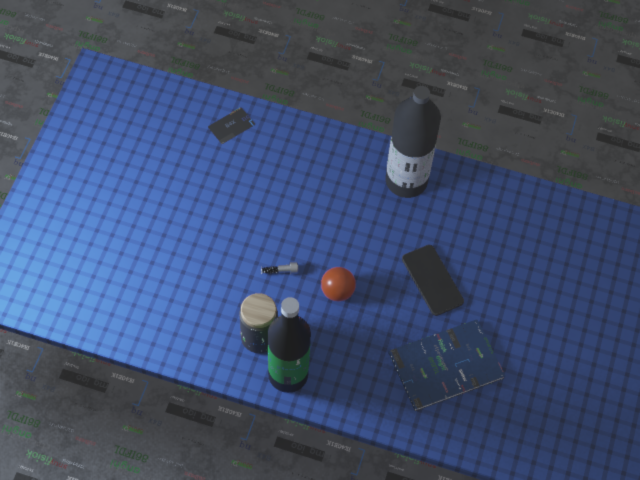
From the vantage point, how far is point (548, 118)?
146.58 inches

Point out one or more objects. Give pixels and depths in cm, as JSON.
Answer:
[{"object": "jar", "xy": [256, 321], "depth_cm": 239.8}, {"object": "card", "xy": [231, 125], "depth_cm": 274.9}]

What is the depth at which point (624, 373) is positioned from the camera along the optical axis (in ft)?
8.24

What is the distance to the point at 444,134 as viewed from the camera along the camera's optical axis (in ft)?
12.09

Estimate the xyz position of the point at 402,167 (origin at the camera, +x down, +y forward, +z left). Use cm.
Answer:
(-14.2, 258.5, -16.2)

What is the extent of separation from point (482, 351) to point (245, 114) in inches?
28.05

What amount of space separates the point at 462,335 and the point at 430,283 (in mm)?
126

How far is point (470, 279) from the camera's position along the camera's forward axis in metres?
2.60

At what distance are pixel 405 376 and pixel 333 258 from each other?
28.8 centimetres

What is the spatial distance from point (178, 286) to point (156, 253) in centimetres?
8.6

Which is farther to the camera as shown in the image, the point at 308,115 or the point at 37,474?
the point at 37,474

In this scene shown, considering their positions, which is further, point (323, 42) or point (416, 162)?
point (323, 42)

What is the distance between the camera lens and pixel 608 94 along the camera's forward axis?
148.39 inches

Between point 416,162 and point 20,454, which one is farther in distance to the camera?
point 20,454

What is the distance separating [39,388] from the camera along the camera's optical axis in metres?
3.29

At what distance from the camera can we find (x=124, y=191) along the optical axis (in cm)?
266.6

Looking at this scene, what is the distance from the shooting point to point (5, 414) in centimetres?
325.3

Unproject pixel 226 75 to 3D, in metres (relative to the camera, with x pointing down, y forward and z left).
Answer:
(-0.469, 3.758, 0.267)
